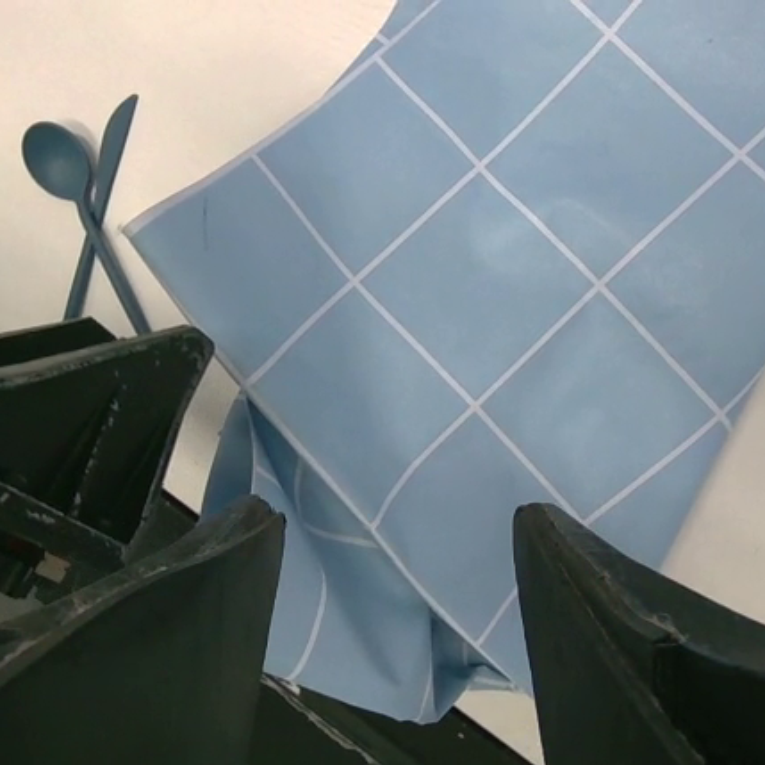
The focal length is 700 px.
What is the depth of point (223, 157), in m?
0.396
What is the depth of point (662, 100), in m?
0.327
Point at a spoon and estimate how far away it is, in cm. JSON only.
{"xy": [56, 156], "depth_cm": 42.0}
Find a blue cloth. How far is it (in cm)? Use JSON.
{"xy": [507, 277], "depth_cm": 36.2}
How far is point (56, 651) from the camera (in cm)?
6.7
